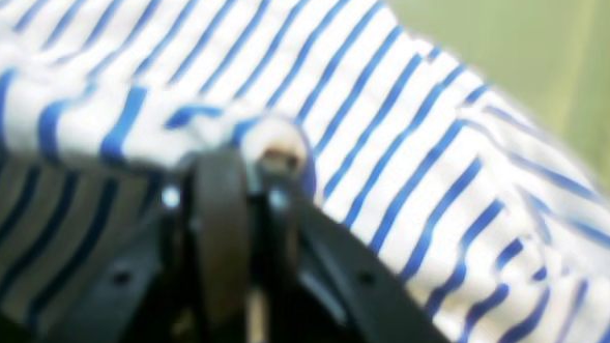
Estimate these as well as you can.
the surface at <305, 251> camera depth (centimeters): 9
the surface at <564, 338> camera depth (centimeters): 24
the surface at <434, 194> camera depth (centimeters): 25
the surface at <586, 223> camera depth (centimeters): 28
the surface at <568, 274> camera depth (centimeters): 25
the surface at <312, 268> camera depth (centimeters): 9
